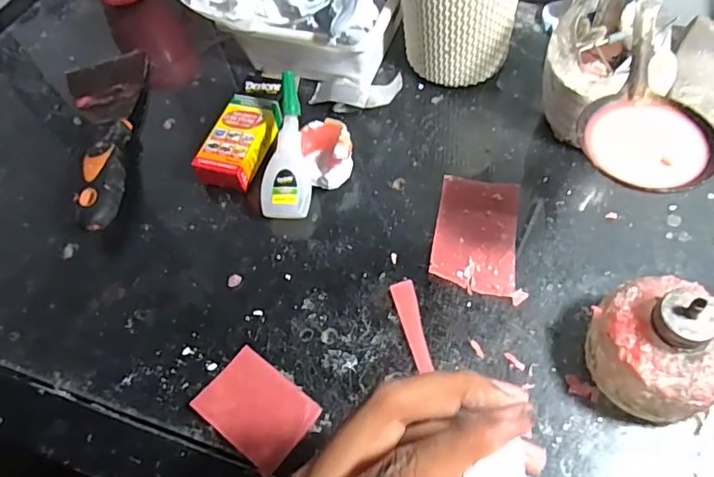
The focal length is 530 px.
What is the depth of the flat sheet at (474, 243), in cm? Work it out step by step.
Edge pixels: (473, 179), (473, 293)
True size ≈ 7.9 cm
Apparent size = 293 − 179 = 114 px
Distance from the camera = focal length × true size / apparent size = 530 × 7.9 / 114 = 36.7 cm
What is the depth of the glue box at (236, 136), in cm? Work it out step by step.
Edge pixels: (271, 80), (214, 185)
True size ≈ 9.7 cm
Apparent size = √((271 − 214)² + (185 − 80)²) = 119 px
Distance from the camera = focal length × true size / apparent size = 530 × 9.7 / 119 = 43.2 cm
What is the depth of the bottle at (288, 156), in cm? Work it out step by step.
Edge pixels: (293, 72), (267, 218)
True size ≈ 10.8 cm
Apparent size = √((293 − 267)² + (218 − 72)²) = 148 px
Distance from the camera = focal length × true size / apparent size = 530 × 10.8 / 148 = 38.7 cm
